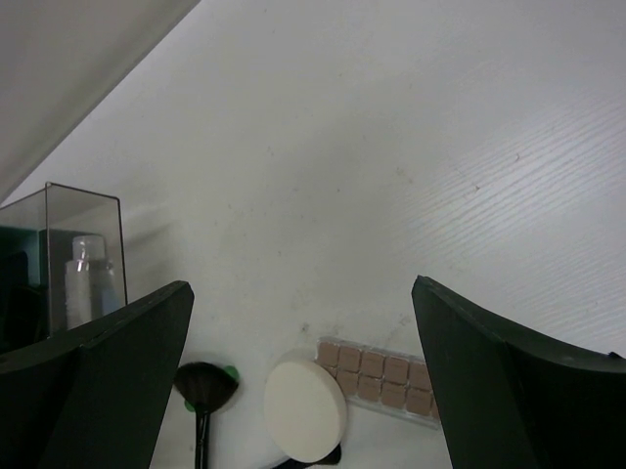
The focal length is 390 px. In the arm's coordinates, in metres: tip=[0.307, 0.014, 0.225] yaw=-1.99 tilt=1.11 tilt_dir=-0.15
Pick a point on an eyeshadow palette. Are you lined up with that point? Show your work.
Eyeshadow palette: pixel (385, 381)
Where the gripper would land if lowered straight down: (424, 295)
Offset right in the picture ≈ -0.034 m
Offset up in the picture ≈ -0.071 m
Picture right, in the arm's axes = (cos(yaw), sin(yaw)) = (cos(-1.99), sin(-1.99)) = (-0.407, -0.913)
Picture up, in the arm's axes = (-sin(yaw), cos(yaw)) = (0.913, -0.407)
Move = offset right × picture right + offset up × picture up = -0.034 × (-0.407, -0.913) + (-0.071) × (0.913, -0.407) = (-0.051, 0.060) m
Target = tip + move = (0.307, 0.014) + (-0.051, 0.060) = (0.256, 0.074) m
Distance to move = √((-0.051)² + 0.060²) = 0.079 m
Lined up (within 0.02 m)? 0.079 ≥ 0.02, so no
